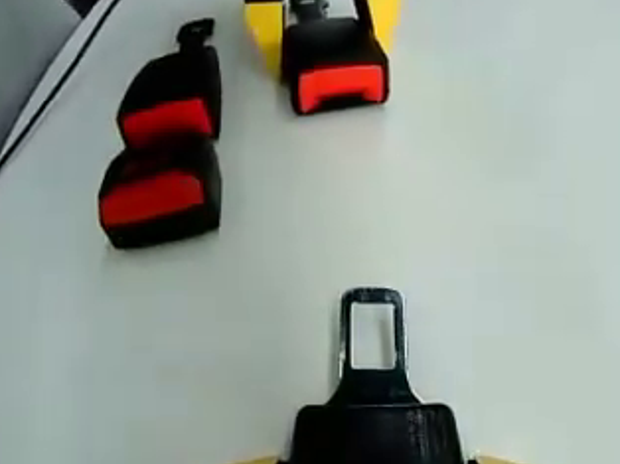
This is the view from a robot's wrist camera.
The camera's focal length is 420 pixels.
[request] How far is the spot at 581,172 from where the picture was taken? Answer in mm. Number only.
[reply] 190
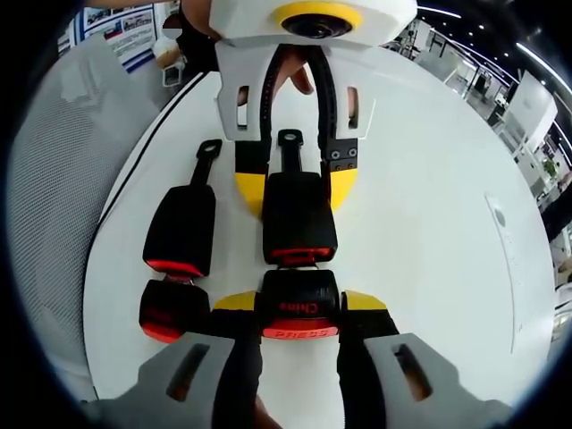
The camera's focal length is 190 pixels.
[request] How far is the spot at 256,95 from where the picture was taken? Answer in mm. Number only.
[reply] 88
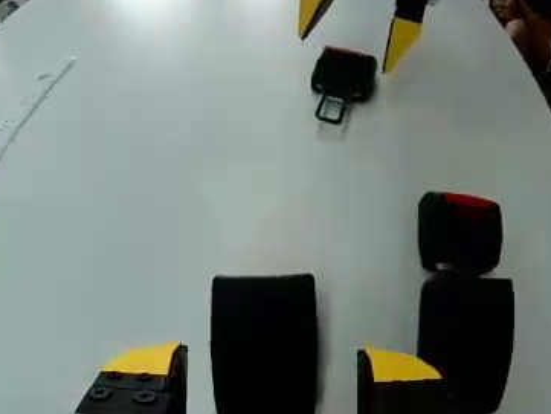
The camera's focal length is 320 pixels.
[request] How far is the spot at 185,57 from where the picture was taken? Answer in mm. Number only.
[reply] 291
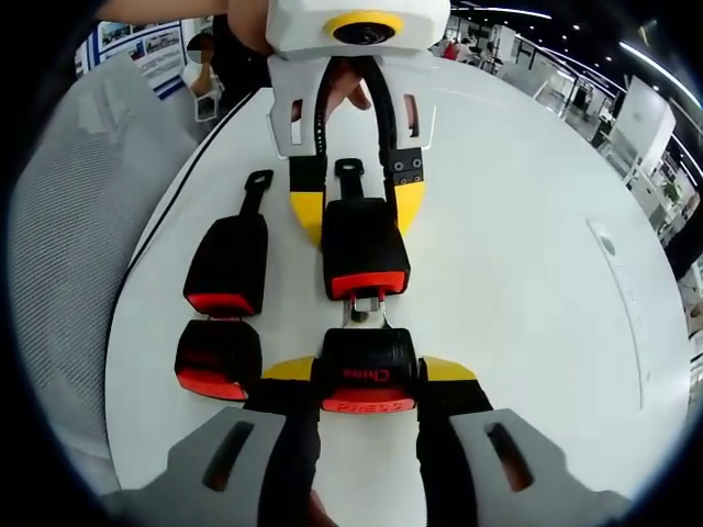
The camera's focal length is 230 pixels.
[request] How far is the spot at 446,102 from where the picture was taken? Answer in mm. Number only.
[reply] 371
